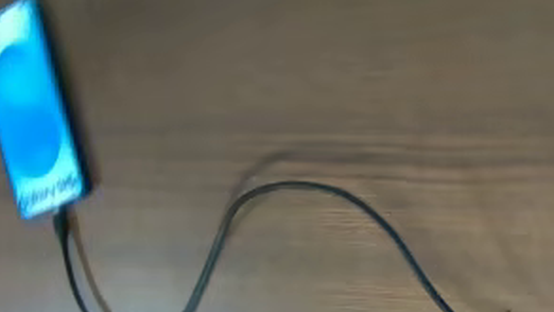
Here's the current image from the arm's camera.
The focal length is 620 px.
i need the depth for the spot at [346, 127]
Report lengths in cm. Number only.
39.4
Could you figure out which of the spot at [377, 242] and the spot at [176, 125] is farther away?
spot at [176, 125]
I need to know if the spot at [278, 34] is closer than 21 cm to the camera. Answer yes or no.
No
